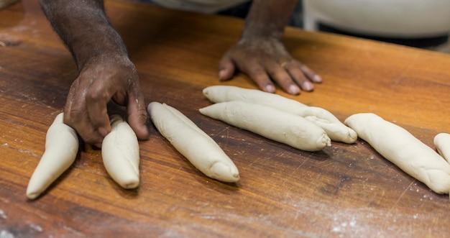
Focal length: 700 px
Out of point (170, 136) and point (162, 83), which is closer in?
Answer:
point (170, 136)
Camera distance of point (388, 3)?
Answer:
143cm
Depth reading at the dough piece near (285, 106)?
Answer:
112cm
